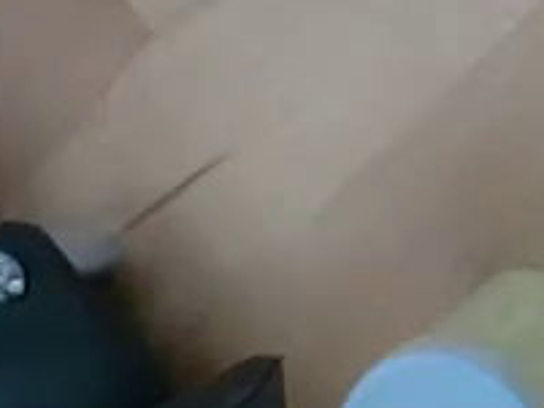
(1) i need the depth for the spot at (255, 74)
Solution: 17.7 cm
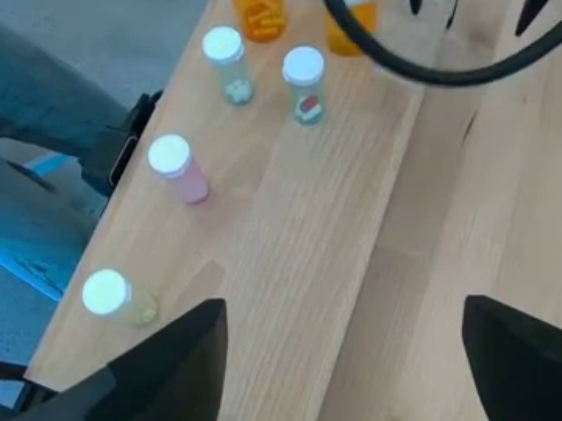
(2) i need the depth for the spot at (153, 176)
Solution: 39.0 cm
